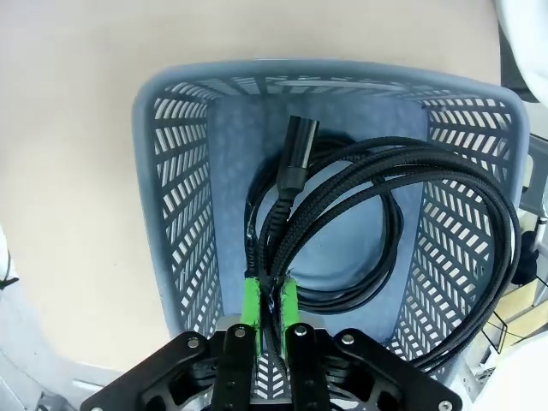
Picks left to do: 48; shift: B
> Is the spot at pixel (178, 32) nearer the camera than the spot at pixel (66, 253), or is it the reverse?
the spot at pixel (178, 32)
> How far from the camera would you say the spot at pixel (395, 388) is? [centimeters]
7.6 centimetres
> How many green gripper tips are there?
Two green tips.
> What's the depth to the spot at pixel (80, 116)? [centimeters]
25.4 centimetres
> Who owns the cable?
The photo can't show who owns the cable.
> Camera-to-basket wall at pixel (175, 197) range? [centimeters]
18.7 centimetres
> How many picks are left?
There are 48 picks left to do.
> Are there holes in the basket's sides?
Yes, the basket's sides have holes in them.
